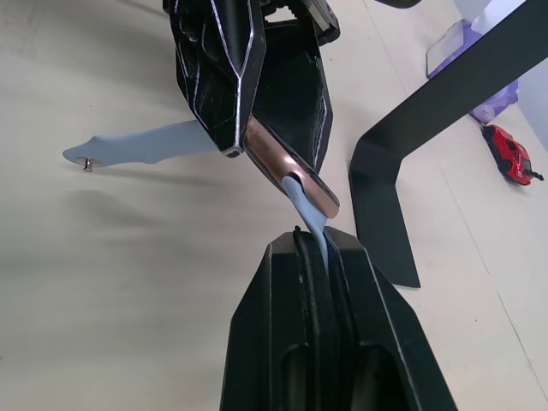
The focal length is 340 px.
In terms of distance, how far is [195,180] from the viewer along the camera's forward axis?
0.641ft

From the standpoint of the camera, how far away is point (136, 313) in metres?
0.15

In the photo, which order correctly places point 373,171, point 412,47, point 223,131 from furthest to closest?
1. point 412,47
2. point 373,171
3. point 223,131

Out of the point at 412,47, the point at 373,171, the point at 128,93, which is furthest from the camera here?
the point at 412,47

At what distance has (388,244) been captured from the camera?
262 millimetres

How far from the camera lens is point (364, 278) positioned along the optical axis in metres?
0.07

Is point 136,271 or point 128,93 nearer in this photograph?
point 136,271

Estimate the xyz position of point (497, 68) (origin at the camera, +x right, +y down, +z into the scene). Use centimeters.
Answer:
(14.0, -8.6, 21.2)

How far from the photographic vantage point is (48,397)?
12.2 cm

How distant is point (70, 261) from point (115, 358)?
0.149 feet

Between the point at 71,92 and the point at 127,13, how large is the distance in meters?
0.09

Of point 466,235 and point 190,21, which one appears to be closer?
point 190,21

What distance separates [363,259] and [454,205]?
0.32 meters

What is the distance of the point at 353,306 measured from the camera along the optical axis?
0.06 metres

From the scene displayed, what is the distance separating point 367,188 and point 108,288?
0.21 m

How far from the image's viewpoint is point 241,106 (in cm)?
8.2

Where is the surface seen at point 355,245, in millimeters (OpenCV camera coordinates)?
(19, 10, 79)

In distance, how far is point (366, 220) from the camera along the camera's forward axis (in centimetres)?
26.1

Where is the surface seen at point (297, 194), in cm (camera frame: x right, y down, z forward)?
(0.5, -0.2, 8.5)

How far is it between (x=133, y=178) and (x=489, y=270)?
0.33 metres

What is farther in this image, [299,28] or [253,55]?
[299,28]

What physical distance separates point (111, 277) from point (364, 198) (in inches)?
7.58

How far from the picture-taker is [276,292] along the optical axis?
6.6 centimetres
